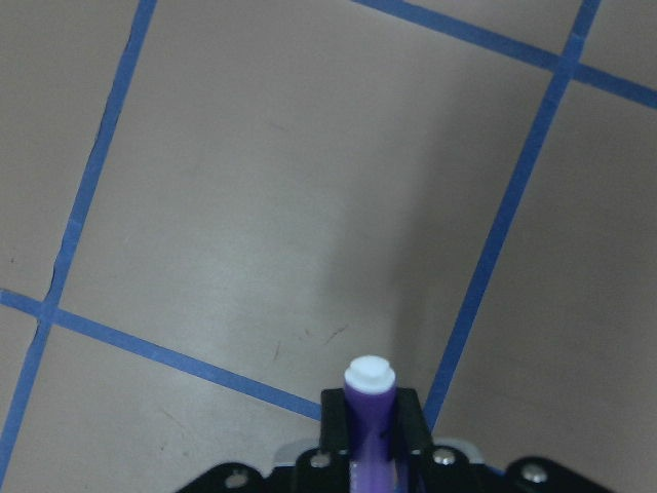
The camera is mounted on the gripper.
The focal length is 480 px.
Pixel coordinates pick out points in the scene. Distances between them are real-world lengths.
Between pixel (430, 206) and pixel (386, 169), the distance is 0.034 meters.
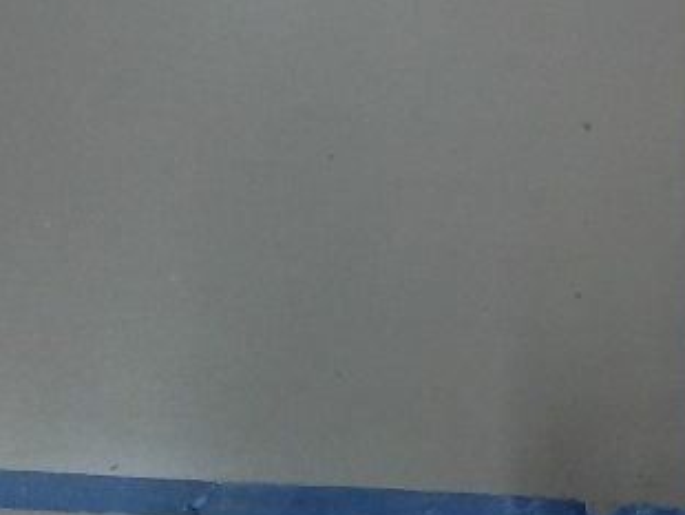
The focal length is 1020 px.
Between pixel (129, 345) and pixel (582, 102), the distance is 0.147 meters.
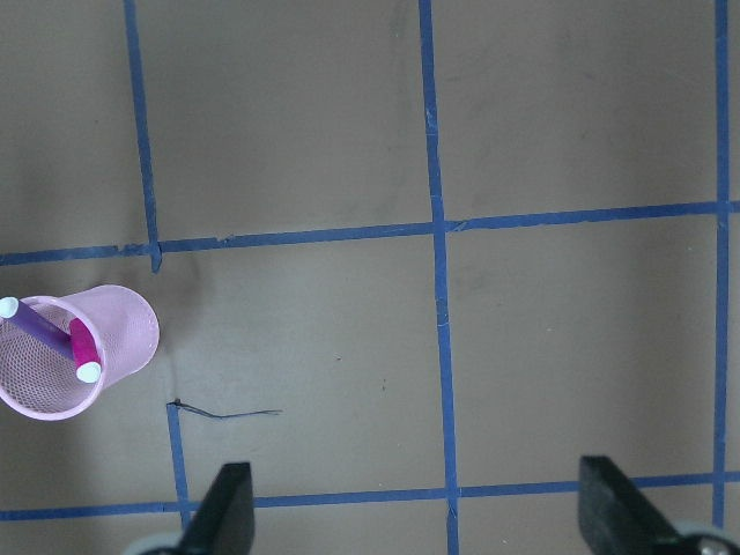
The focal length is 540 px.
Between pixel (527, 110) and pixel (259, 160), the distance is 0.228 meters.
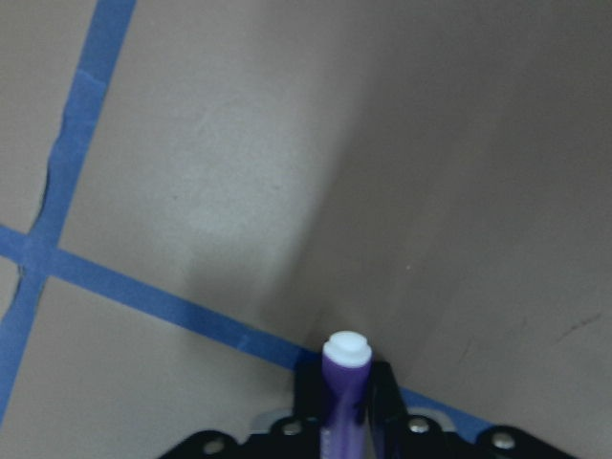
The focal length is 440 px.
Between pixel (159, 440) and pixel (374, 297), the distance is 0.094 meters.
